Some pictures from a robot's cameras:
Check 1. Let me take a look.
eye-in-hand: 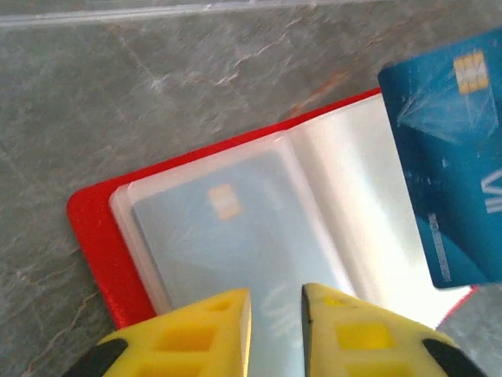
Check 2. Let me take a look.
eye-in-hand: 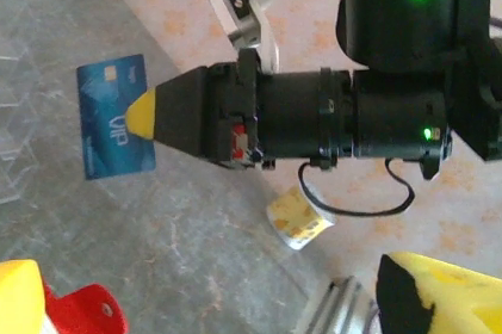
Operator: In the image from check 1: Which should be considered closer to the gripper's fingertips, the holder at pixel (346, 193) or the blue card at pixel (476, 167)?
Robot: holder
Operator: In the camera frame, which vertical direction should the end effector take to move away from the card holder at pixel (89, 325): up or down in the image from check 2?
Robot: up
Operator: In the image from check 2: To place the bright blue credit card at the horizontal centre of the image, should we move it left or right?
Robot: right
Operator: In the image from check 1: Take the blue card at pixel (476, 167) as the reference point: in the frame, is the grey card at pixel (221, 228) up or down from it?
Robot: down
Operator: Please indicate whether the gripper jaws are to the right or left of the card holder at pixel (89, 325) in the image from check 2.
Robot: right
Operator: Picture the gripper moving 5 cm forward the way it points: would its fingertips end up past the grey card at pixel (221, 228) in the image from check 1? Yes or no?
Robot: yes
